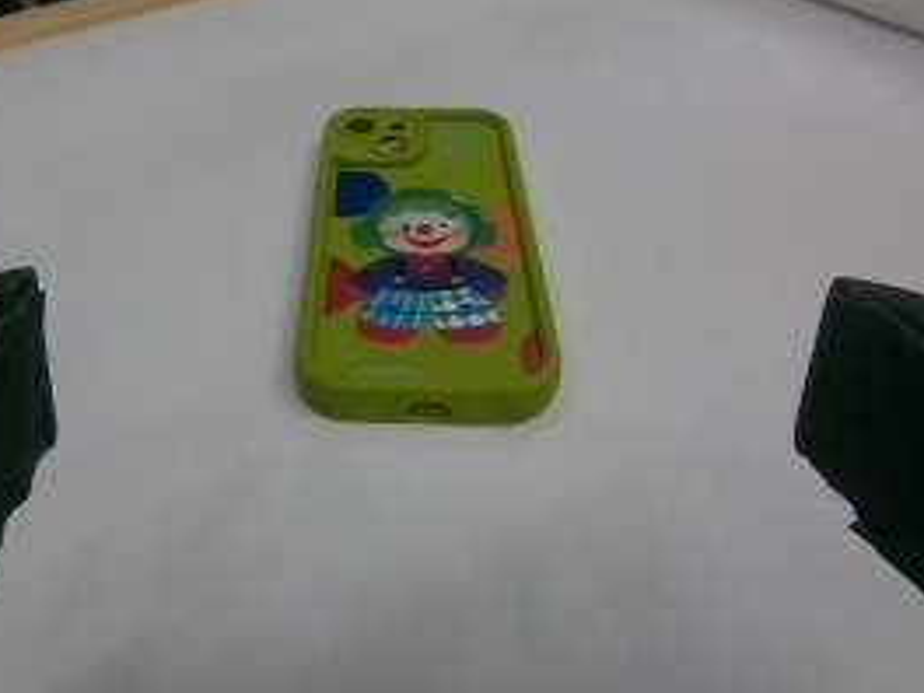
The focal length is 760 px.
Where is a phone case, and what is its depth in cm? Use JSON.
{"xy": [428, 348], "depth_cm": 21.9}
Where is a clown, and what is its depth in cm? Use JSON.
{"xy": [428, 281], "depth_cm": 24.0}
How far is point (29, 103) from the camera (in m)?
0.350
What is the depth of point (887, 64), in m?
0.360
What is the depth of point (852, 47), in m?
0.373
